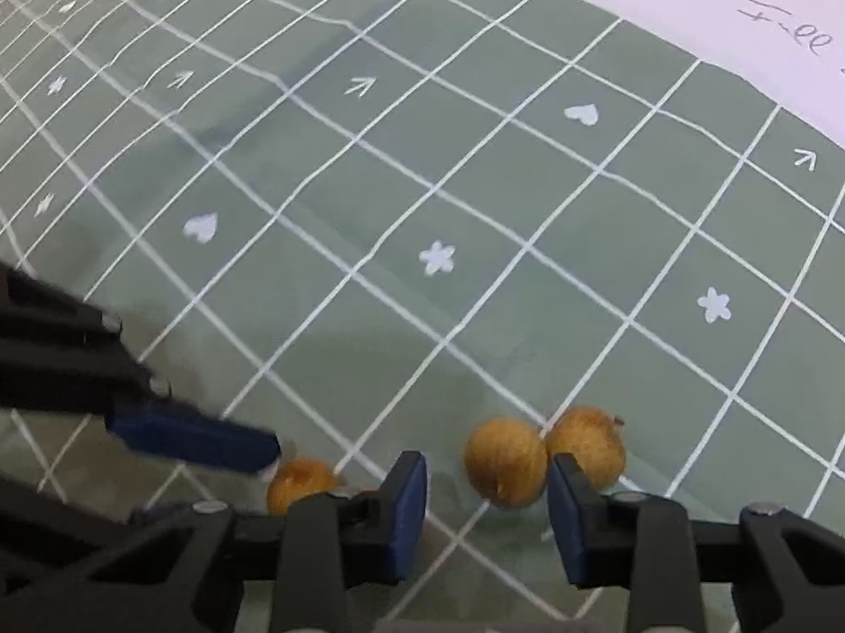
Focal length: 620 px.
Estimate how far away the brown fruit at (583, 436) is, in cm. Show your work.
Real size ≈ 2.6 cm
Edge pixels: (558, 418), (625, 466)
Apparent size = √((625 − 558)² + (466 − 418)²) = 82 px
Distance = focal length × real size / apparent size = 620 × 2.6 / 82 = 19.7 cm
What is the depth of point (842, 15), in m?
0.30
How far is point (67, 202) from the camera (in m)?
0.25
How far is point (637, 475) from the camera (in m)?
0.20
